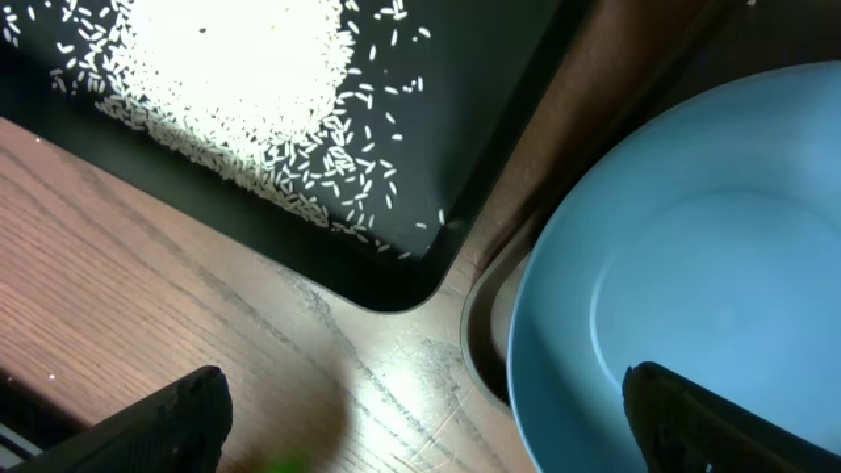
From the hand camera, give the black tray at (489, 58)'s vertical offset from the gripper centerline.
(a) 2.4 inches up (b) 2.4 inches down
a

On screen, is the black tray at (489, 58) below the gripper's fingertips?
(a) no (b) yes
a

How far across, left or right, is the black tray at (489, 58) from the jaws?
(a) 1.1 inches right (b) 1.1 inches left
a

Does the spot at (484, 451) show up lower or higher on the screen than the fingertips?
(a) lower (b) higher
a

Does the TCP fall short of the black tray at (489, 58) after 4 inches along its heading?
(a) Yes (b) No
a

